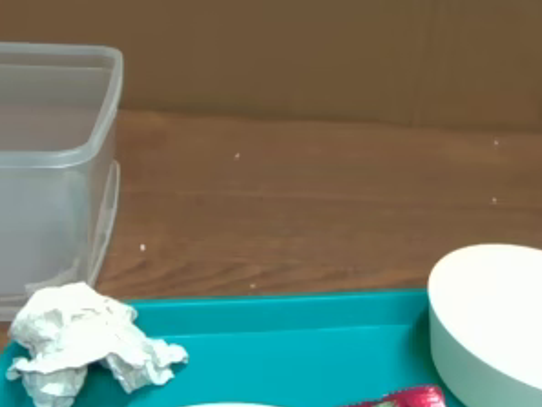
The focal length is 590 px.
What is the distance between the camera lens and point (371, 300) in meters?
0.356

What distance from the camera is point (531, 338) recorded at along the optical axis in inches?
13.82

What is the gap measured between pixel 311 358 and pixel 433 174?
0.870 feet

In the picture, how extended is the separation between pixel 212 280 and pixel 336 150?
0.740 feet

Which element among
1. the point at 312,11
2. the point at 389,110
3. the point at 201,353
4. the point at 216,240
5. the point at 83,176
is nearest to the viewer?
the point at 83,176

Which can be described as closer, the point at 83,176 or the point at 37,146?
the point at 83,176

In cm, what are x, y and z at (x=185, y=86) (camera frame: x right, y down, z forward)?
(-8.7, -11.8, 59.5)

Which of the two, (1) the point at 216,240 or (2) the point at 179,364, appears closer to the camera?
(2) the point at 179,364

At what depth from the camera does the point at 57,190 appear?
29.8cm

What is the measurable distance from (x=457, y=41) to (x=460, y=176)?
0.476 ft

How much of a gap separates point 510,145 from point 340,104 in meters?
0.178

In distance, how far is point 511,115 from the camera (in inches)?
24.81

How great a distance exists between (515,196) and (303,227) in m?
0.199

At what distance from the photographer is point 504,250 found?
1.160 ft

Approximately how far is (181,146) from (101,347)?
292mm

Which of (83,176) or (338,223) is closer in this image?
(83,176)

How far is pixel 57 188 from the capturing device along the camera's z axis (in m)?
0.298

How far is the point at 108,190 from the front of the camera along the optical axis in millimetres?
414

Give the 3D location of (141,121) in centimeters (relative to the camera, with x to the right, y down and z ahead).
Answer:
(-12.7, -8.1, 57.9)

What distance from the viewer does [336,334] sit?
1.135 feet

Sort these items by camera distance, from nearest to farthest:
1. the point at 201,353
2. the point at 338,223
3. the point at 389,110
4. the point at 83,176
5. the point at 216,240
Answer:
the point at 83,176
the point at 201,353
the point at 216,240
the point at 338,223
the point at 389,110

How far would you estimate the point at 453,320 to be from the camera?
1.069 ft

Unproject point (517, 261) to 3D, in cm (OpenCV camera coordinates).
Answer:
(14.6, 3.5, 35.4)
